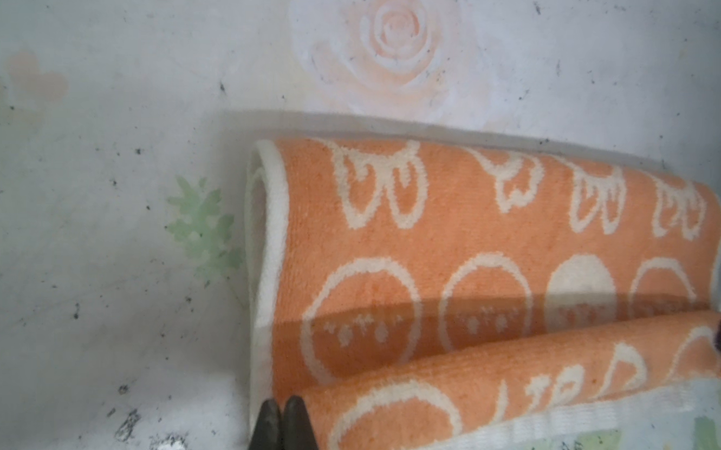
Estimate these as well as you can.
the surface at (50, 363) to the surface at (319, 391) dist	8 cm
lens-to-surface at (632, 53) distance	24 cm
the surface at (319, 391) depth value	11 cm
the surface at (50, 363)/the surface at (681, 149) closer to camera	The surface at (50, 363)
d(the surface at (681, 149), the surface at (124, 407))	33 cm
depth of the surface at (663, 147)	26 cm
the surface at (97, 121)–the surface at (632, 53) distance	28 cm
